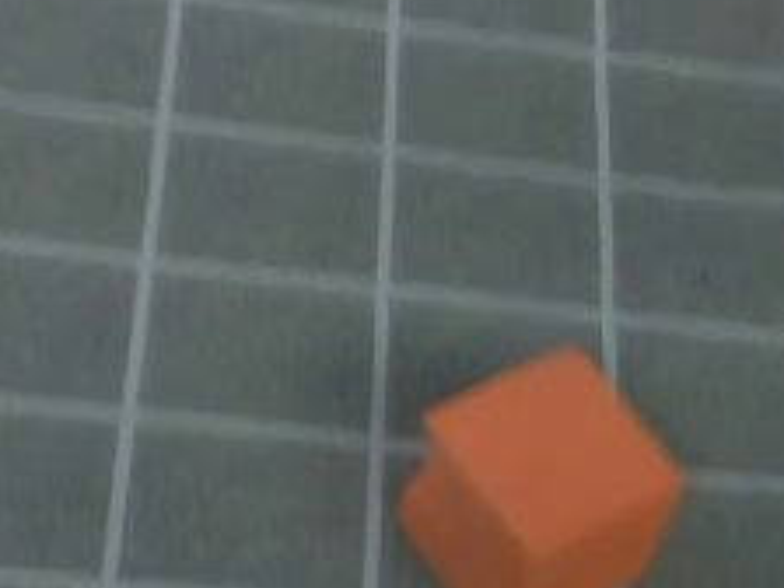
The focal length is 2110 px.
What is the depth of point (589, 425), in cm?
39.3
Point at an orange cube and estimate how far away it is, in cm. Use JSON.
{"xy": [540, 502], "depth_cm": 38.2}
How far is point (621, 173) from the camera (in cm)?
48.4
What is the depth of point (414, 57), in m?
0.49
